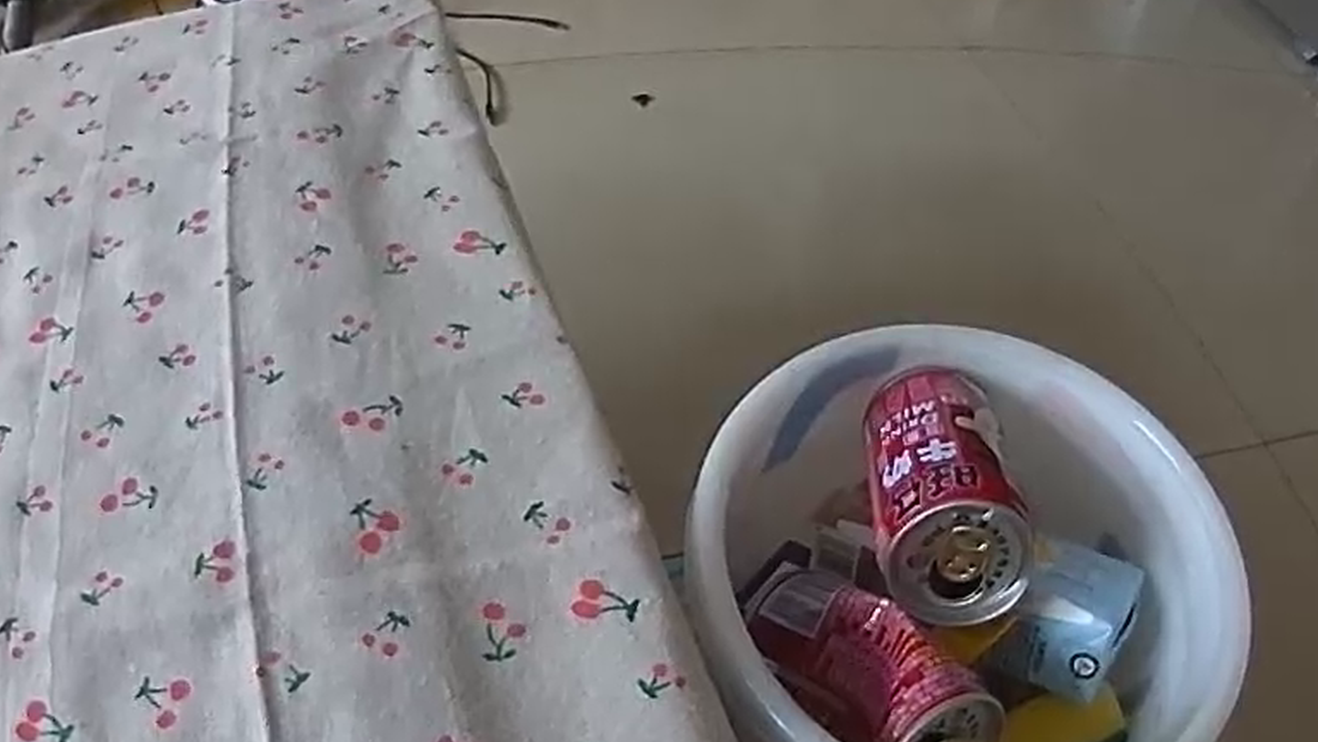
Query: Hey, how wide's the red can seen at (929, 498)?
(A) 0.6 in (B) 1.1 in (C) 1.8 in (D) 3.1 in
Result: (C) 1.8 in
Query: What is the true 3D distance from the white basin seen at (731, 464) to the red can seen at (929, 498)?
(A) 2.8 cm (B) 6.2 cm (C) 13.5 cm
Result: (B) 6.2 cm
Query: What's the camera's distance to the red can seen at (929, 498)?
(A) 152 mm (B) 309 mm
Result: (B) 309 mm
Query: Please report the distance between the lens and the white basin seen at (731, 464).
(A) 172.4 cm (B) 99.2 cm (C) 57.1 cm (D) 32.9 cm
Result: (D) 32.9 cm
